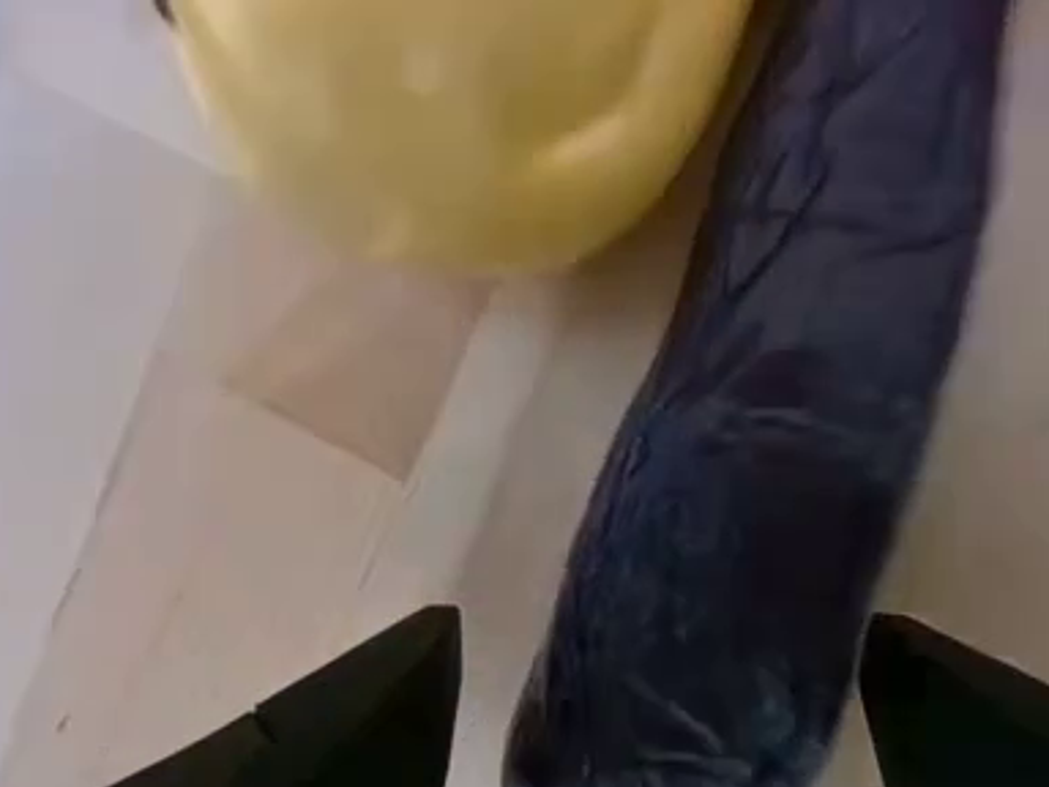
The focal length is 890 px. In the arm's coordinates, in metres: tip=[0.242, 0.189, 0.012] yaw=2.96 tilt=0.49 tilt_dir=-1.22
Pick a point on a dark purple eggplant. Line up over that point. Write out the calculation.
Dark purple eggplant: at (755, 520)
Going straight down, the gripper lands at: (666, 656)
Offset right in the picture ≈ 0.012 m
Offset up in the picture ≈ 0.016 m
Picture right, in the arm's axes = (cos(yaw), sin(yaw)) = (cos(2.96), sin(2.96)) = (-0.984, 0.181)
Picture up, in the arm's axes = (-sin(yaw), cos(yaw)) = (-0.181, -0.984)
Move = offset right × picture right + offset up × picture up = 0.012 × (-0.984, 0.181) + 0.016 × (-0.181, -0.984) = (-0.015, -0.014) m
Target = tip + move = (0.242, 0.189) + (-0.015, -0.014) = (0.227, 0.175) m
Distance to move = √((-0.015)² + (-0.014)²) = 0.021 m
Already lined up (within 0.02 m)? 0.021 ≥ 0.02, so no
